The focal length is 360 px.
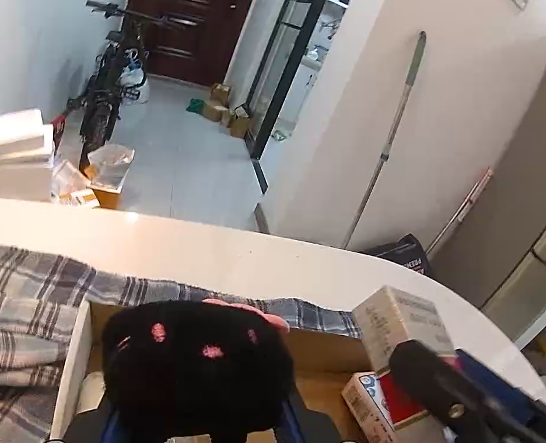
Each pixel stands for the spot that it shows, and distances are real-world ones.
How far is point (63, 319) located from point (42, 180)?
1.066 metres

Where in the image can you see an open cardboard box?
[72, 362]

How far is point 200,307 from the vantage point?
0.095m

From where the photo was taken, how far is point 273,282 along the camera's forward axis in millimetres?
317

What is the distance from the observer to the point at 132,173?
5.888 ft

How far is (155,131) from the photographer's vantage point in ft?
7.734

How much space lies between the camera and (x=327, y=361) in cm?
22.5

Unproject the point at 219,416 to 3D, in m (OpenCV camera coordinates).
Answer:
(-0.013, 0.051, 0.084)

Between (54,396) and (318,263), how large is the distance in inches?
11.16

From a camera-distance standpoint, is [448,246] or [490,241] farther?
[448,246]

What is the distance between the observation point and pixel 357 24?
1.244m

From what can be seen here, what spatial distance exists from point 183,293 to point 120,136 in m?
2.161

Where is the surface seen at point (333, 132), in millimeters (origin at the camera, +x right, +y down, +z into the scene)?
(243, -347, 1355)

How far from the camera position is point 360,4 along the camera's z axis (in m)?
1.227

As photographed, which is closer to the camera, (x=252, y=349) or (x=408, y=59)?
(x=252, y=349)

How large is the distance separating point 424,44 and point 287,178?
33.37 inches

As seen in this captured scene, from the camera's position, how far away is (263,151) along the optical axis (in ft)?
8.193

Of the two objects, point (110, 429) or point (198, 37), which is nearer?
point (110, 429)

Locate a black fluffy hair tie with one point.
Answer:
(197, 371)
